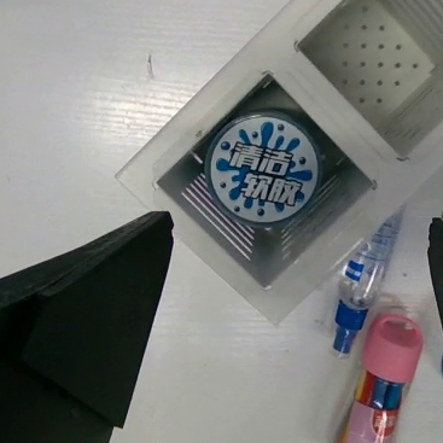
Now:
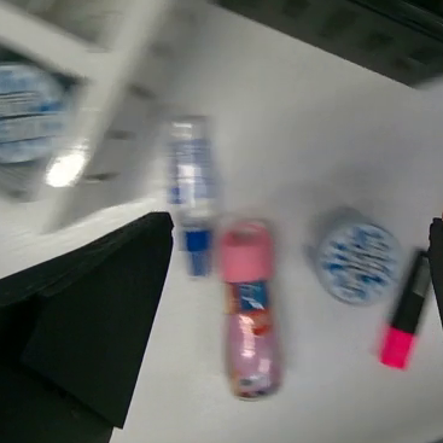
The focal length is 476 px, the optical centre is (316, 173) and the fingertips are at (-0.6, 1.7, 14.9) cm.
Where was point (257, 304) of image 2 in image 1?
[385, 401]
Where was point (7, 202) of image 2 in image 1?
[253, 280]
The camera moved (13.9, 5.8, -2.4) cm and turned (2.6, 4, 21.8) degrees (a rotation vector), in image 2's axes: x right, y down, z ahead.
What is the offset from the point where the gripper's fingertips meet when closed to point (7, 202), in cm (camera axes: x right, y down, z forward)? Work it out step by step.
Same point in image 1: (253, 280)
Lens distortion: small
With the camera's turn undone = (253, 280) rotated by (-2.6, -4, -21.8) degrees = (268, 326)
Disparity in x = 268 - 7 = 261 px
Pixels from centre = 268 - 316 = -48 px
Depth = (focal length · move right - pixels from centre · move ahead) / disparity = (476 · 13.9 - (-48) · (-2.4)) / 261 = (6616.4 - 115.2) / 261 = 6501.2 / 261 = 24.9 cm
Right of the camera ≈ -16.4 cm
Down from the camera ≈ 1.5 cm
From the fingertips = (right, down, depth) - fingertips = (-16.4, 1.5, 24.9) - (-0.6, 1.7, 14.9) = (-15.8, -0.2, 10.0) cm
Between the fingers? no
